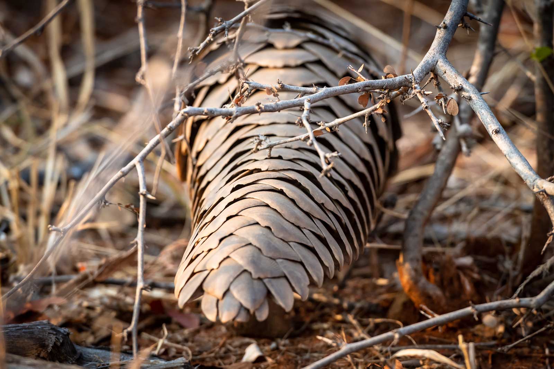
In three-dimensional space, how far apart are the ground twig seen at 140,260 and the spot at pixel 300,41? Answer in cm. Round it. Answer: 44
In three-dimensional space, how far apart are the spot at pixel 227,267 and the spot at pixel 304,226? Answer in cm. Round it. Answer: 11
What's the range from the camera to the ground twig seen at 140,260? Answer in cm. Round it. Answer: 86
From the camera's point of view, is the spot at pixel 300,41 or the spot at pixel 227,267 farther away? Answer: spot at pixel 300,41
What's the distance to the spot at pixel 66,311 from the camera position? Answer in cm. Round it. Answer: 112
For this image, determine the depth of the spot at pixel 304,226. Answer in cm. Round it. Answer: 84
